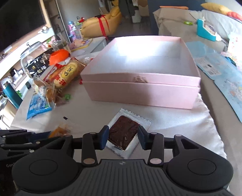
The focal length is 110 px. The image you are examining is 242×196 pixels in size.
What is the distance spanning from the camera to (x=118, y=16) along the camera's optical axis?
1.421 m

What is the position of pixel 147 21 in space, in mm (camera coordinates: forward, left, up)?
(2732, -778, 2465)

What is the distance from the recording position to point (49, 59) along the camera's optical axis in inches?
25.13

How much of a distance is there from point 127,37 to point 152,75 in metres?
0.204

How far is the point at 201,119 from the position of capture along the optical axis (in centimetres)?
15.1

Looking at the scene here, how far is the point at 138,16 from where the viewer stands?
2.912m

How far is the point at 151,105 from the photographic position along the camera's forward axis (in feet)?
0.628

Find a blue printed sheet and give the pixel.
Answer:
(219, 68)

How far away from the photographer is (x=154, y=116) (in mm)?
178

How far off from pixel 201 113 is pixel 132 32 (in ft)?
8.893

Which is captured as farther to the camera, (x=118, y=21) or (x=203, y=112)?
(x=118, y=21)

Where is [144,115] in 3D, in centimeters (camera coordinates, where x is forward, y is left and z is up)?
(18.3, -3.7, -2.3)

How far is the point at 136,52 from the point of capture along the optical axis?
0.312 metres

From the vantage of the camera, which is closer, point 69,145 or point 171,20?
point 69,145

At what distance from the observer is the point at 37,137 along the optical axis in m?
0.154

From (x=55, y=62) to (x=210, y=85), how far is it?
0.788 metres

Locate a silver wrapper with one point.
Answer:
(123, 134)

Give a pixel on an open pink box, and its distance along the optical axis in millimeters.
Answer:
(140, 93), 178 millimeters

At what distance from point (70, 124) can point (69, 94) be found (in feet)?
0.295

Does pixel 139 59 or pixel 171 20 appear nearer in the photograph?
pixel 139 59
